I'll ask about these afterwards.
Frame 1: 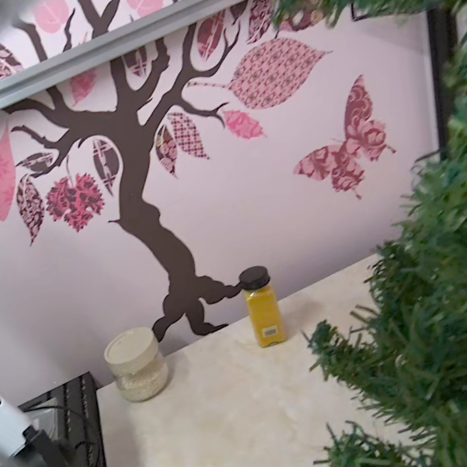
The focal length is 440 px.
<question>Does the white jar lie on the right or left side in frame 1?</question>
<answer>left</answer>
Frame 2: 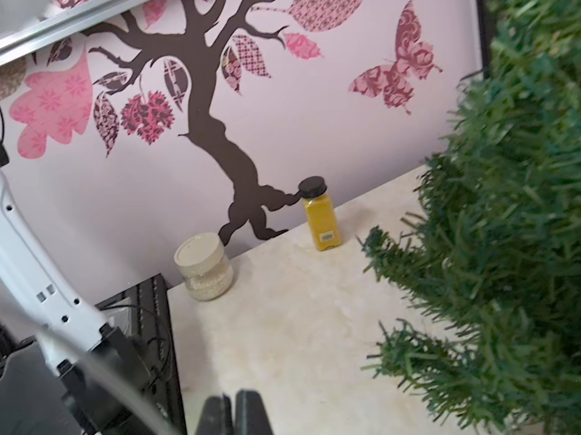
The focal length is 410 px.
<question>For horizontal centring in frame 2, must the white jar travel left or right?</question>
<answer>right</answer>
